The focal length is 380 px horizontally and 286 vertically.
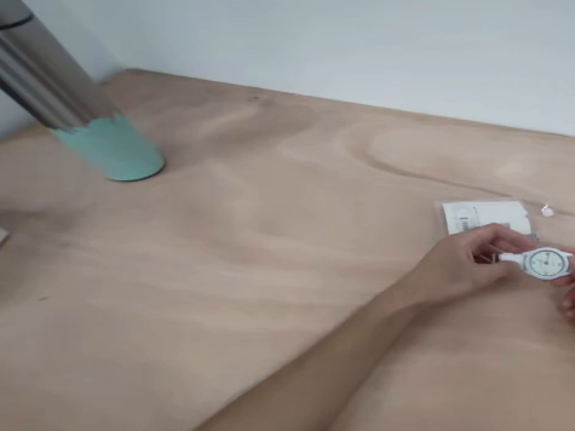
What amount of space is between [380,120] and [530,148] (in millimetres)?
219

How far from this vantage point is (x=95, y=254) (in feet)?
1.57

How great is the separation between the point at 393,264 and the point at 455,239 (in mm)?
88

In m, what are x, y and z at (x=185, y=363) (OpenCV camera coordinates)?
(-0.079, 0.162, 0.361)

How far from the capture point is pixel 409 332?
0.32 m

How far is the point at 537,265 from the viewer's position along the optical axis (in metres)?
0.30

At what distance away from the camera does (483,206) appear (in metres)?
0.39

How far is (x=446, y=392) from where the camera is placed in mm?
275

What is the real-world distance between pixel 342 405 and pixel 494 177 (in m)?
0.37

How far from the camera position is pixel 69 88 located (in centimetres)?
45.9

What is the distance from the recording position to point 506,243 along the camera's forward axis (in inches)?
12.72

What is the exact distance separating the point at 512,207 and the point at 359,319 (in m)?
0.24

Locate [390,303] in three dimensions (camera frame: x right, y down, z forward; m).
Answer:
(0.076, 0.092, 0.295)

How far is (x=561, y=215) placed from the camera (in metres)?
0.37

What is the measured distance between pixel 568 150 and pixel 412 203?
0.26 m

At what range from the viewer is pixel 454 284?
0.28 meters

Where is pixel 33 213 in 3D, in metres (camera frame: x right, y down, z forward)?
(-0.241, 0.003, 0.538)
